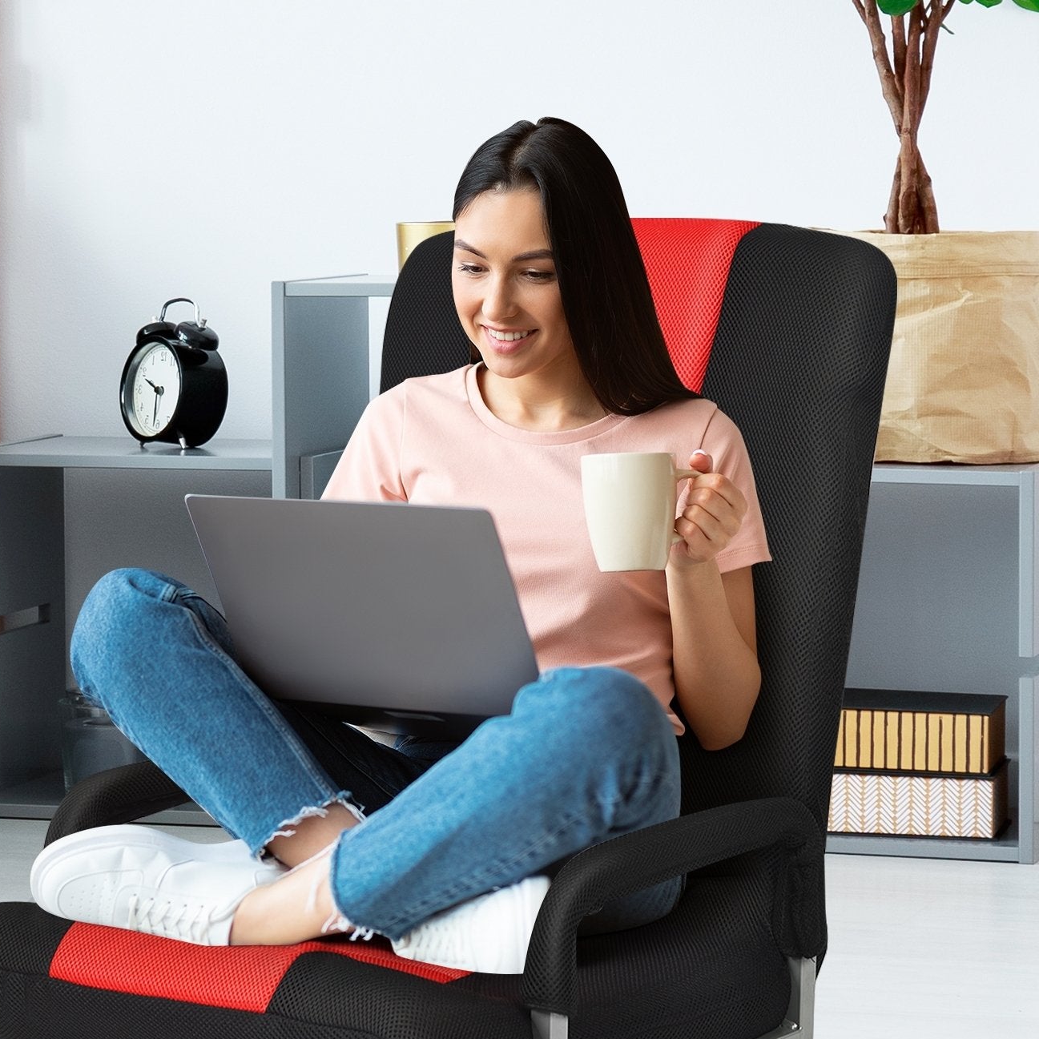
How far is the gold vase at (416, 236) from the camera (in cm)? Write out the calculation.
Edge pixels: (398, 264), (453, 222)
Actual span ≈ 10.2 cm
Apparent span = √((453 - 398)² + (264 - 222)²) = 69 px
Focal length ≈ 3790 px
Depth = focal length × actual span / apparent span = 3790 × 10.2 / 69 = 560.3 cm
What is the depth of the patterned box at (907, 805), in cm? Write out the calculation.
Edge pixels: (830, 801), (1007, 801)
Actual span ≈ 26.4 cm
Apparent span = 1007 - 830 = 177 px
Depth = focal length × actual span / apparent span = 3790 × 26.4 / 177 = 565.3 cm
